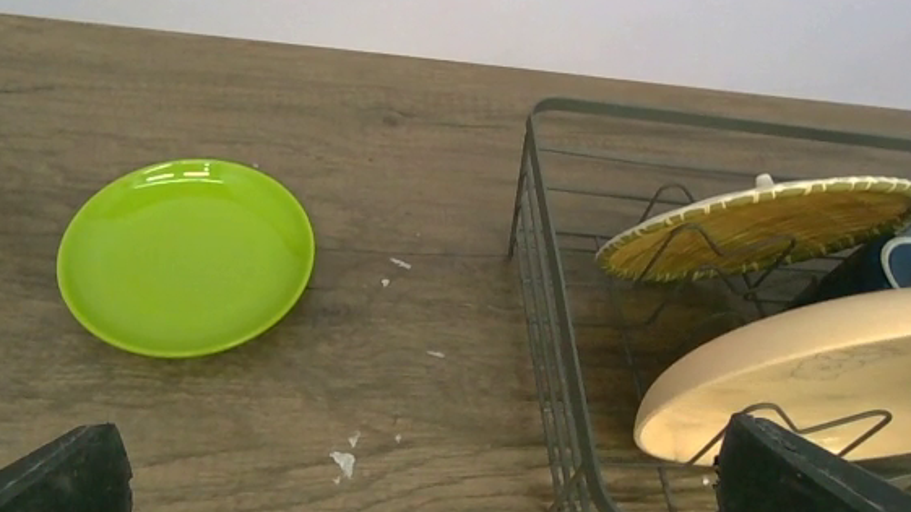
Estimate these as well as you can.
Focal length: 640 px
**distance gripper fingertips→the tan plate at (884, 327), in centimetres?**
approx. 20.3 cm

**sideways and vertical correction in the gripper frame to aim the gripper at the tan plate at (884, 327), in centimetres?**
right by 16.1 cm, down by 5.2 cm

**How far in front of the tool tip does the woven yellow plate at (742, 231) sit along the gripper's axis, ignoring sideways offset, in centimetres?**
approx. 25.8 cm

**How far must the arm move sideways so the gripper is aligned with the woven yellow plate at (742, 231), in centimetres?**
right by 18.5 cm

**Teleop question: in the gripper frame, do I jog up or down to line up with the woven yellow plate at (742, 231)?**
down

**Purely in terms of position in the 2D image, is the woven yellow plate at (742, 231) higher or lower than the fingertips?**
higher

